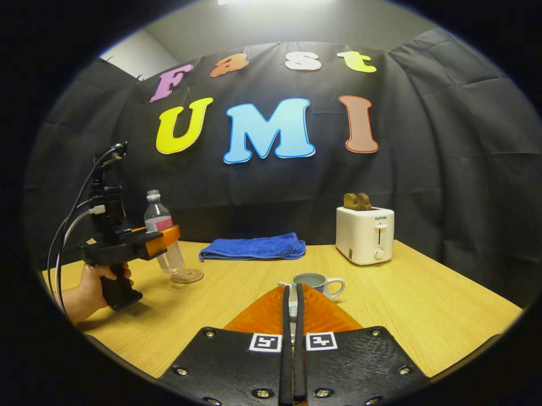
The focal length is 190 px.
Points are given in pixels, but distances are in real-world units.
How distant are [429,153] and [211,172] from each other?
881 millimetres

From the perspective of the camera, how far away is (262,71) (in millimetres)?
640

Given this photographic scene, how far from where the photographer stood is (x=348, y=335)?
0.057 m

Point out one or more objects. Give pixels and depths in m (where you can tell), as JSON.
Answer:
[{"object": "white teapot", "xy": [318, 283]}, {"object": "white toaster", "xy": [365, 234], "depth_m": 0.403}, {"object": "wooden table", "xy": [409, 304], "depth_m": 0.201}, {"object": "round coaster", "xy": [188, 276], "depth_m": 0.411}, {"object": "folded blue towel", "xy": [252, 247], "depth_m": 0.585}]

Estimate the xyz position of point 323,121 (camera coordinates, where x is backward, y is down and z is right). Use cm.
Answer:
(-61.9, -36.4, 19.7)

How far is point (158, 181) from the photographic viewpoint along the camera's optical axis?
72.0 centimetres

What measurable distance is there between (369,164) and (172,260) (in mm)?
720

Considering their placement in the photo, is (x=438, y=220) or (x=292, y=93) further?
(x=292, y=93)

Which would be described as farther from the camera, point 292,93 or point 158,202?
point 292,93

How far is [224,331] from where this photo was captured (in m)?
0.065

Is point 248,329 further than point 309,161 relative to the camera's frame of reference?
No

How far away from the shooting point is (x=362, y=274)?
37.1 centimetres

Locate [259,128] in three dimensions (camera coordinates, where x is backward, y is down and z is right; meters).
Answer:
(-0.648, -0.328, -0.051)

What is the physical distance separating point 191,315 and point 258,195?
0.506 meters

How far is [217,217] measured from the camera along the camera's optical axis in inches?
27.79

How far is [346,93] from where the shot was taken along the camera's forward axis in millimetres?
599

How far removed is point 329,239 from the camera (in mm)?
644

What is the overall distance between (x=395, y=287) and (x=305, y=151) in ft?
1.868
